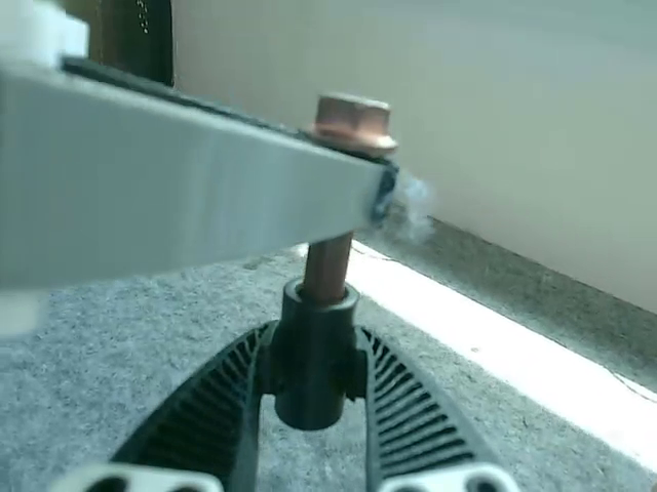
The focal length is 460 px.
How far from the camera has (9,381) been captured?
0.252 meters

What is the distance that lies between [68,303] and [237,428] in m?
0.278

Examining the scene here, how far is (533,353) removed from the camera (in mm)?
344

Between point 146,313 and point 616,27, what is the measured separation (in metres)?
0.425

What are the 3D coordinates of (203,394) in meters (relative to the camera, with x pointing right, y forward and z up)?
(-0.028, 0.094, -0.030)

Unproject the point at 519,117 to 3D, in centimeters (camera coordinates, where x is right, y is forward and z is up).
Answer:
(17.0, 44.1, 12.3)

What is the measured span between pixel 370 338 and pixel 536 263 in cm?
39.1

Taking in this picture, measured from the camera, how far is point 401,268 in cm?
41.9

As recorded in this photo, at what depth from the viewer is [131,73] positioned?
708 millimetres

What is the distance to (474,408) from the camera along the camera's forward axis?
0.288 metres

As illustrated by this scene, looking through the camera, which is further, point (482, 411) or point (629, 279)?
point (629, 279)

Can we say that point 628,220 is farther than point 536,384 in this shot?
Yes

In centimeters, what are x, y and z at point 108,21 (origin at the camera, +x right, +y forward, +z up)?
(-33.6, 67.1, 32.7)

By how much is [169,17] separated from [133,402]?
2.053 ft

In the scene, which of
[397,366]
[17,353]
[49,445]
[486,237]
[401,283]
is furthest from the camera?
[486,237]

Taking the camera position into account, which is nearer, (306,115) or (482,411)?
(482,411)

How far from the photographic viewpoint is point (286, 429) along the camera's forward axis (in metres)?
0.253

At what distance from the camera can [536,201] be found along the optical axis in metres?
0.454

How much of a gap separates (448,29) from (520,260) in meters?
0.240

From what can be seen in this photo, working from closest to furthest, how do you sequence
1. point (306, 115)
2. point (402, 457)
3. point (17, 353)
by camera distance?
point (402, 457), point (17, 353), point (306, 115)

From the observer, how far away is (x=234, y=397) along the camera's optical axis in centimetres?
9.4

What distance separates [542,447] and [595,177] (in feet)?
0.843

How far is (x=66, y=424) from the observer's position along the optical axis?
0.773ft
